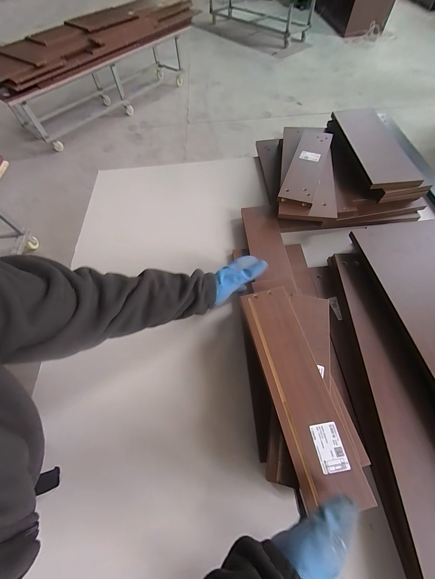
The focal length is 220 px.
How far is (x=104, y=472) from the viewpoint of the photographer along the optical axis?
432 mm

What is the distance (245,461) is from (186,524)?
14.4 centimetres

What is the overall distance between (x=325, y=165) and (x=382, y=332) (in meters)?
0.54

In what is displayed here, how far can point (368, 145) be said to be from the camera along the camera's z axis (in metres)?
0.83

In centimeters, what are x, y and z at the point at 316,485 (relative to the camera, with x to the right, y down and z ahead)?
(14.2, 28.0, 31.4)

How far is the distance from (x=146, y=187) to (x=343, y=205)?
29.26 inches

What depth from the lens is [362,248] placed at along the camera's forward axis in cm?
55.1

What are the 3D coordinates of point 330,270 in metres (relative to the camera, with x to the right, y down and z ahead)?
(0.306, -0.052, 0.591)

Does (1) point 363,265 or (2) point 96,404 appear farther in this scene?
(1) point 363,265

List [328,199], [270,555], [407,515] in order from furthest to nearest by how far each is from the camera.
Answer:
[328,199] > [407,515] > [270,555]

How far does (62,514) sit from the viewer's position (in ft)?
1.28

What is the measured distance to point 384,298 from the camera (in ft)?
1.64

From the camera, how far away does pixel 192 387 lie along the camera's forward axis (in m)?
0.52

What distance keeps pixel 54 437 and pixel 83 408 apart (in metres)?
0.06

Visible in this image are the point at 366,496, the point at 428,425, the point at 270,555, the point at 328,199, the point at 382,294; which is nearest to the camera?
the point at 270,555

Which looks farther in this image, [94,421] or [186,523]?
[94,421]

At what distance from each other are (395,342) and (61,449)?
71.1cm

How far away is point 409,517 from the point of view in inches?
14.67

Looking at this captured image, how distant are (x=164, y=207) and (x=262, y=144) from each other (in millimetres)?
491

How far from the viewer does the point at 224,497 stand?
1.339 feet

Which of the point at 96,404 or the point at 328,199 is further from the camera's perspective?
the point at 328,199

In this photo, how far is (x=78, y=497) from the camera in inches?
15.98

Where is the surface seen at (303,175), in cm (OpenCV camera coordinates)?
(27.1, -36.1, 69.2)
